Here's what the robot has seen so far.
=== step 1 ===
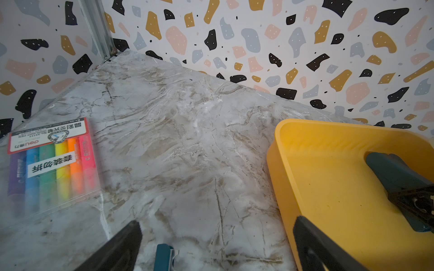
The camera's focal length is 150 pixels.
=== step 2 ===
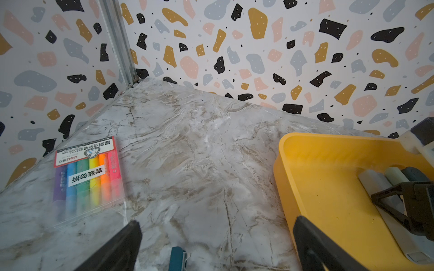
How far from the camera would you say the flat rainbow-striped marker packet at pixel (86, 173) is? 9.7 inches.
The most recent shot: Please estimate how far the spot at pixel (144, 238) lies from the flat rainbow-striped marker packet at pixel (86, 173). 5.5 inches.
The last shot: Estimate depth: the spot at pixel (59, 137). 13.7 inches.
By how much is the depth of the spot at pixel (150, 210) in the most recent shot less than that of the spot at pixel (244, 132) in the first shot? 3.4 inches.
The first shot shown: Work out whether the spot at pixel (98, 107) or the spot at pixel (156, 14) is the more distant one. The spot at pixel (156, 14).
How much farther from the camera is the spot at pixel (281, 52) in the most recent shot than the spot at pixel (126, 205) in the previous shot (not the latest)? 6.4 inches.
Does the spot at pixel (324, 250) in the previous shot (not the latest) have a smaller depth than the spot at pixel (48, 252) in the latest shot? Yes.
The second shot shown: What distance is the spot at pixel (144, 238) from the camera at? 8.3 inches.
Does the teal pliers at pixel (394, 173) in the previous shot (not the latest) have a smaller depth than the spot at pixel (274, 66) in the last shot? Yes.
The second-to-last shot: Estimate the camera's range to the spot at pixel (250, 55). 15.0 inches.
